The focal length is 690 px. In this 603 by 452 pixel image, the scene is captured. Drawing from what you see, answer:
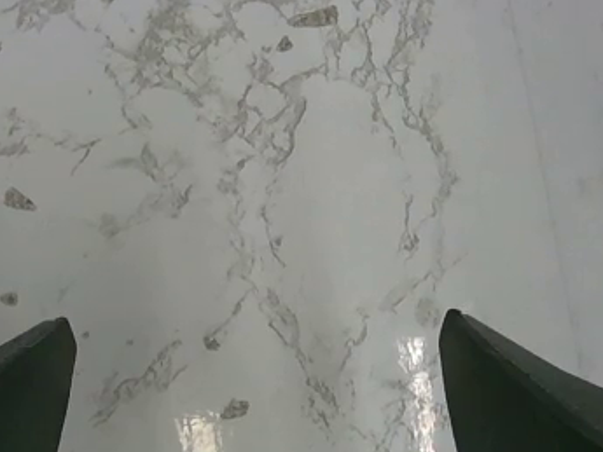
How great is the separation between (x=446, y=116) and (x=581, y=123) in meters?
0.084

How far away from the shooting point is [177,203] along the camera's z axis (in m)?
0.250

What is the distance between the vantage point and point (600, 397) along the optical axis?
0.326 ft

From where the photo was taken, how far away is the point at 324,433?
0.829ft

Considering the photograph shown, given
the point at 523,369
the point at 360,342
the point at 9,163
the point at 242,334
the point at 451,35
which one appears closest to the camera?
the point at 523,369

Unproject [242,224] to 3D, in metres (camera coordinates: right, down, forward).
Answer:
(-0.023, -0.001, 0.259)

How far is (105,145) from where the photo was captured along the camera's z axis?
0.244 m

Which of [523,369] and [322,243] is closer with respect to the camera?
[523,369]

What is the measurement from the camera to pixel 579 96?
35.8 centimetres

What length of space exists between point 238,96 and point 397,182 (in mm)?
77

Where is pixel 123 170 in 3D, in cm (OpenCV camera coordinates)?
(-6.4, -2.0, 24.4)

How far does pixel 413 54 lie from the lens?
0.317 m

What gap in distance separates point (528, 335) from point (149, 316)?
16.9cm

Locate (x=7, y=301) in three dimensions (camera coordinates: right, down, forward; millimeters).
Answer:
(-96, 25, 217)

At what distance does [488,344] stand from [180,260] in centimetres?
14.4

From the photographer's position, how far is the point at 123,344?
0.229 metres

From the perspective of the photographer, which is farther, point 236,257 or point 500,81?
point 500,81

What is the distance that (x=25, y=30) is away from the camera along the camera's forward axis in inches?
9.51

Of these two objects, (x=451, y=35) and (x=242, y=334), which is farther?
(x=451, y=35)

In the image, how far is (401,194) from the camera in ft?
0.966

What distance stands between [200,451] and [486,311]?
0.456 feet

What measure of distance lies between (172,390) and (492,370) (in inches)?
5.59

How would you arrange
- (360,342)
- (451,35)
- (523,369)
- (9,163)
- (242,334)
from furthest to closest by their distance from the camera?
(451,35)
(360,342)
(242,334)
(9,163)
(523,369)
